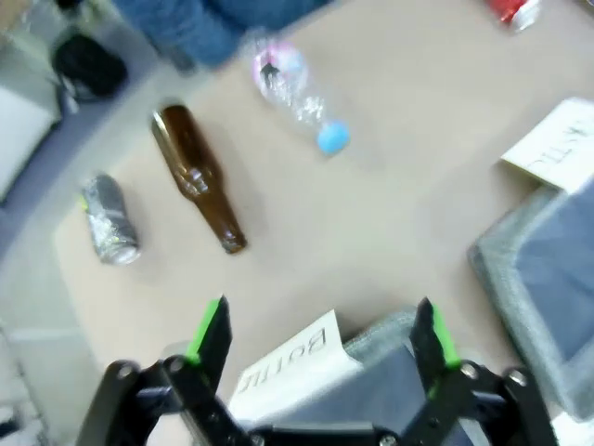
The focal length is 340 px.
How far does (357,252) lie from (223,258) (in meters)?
0.153

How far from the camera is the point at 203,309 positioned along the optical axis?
1.253ft

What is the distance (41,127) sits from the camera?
167.9 centimetres

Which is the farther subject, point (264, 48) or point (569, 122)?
point (264, 48)

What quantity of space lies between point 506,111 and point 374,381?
1.105 feet

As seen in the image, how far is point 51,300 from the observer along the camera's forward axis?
1.600m

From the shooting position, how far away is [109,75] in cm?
153.6

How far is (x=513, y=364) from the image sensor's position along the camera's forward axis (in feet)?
0.958

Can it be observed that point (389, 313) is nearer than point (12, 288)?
Yes

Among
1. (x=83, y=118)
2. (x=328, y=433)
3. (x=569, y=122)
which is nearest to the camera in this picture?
(x=328, y=433)

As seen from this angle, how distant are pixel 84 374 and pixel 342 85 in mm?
1903

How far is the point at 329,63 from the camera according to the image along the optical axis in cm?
37.5

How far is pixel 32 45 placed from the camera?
1621mm

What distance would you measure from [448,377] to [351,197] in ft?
0.905

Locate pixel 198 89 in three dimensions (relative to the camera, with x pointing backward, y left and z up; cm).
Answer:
(-149.0, 48.2, 67.0)

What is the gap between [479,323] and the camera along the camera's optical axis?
0.310 metres

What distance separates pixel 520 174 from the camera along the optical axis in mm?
313

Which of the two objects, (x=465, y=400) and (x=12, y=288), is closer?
(x=465, y=400)

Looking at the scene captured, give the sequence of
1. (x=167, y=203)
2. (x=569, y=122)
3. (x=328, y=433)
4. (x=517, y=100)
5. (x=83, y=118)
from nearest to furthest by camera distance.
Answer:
(x=328, y=433), (x=569, y=122), (x=517, y=100), (x=167, y=203), (x=83, y=118)

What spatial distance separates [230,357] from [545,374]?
0.333m

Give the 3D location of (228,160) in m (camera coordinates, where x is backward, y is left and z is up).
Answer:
(-0.393, 0.083, 0.081)

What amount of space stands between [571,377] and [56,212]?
89.71 inches

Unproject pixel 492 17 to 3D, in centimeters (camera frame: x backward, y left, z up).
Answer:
(-33.0, -25.8, 28.0)
